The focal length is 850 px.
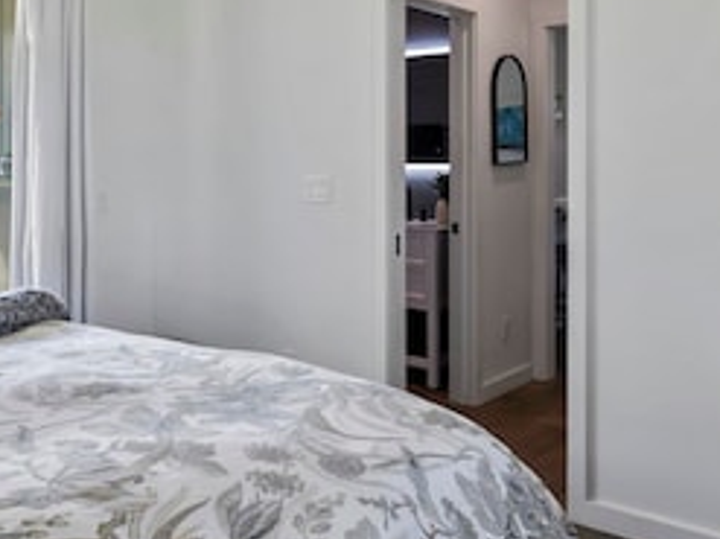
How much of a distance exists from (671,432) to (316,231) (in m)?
1.66

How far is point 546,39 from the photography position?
5.21 metres

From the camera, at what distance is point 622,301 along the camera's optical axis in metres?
3.12

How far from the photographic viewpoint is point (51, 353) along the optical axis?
2024mm

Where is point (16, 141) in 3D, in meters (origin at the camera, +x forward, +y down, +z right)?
(3.57, -0.57, -1.54)

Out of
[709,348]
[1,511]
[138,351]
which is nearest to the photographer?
[1,511]

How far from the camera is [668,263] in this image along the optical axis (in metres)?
3.03

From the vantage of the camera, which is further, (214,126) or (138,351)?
(214,126)

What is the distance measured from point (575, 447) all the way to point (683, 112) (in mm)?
1240

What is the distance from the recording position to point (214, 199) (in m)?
4.23

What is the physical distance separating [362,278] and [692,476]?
4.80ft

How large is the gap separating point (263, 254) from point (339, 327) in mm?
540

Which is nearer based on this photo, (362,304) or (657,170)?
(657,170)

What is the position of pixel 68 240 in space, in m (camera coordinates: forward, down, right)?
(3.70, -0.14, -1.34)

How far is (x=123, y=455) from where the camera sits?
4.27 feet

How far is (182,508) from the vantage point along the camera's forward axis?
3.81ft

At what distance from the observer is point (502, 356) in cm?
495

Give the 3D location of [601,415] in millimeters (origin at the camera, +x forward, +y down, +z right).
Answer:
(3199, 508, 836)

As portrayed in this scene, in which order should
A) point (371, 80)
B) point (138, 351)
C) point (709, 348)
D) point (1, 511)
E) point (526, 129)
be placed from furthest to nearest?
point (526, 129) > point (371, 80) > point (709, 348) > point (138, 351) > point (1, 511)

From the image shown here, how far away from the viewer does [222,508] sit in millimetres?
1188

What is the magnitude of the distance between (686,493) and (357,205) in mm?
1663

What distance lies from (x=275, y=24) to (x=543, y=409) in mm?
2417

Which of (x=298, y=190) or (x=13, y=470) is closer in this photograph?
(x=13, y=470)
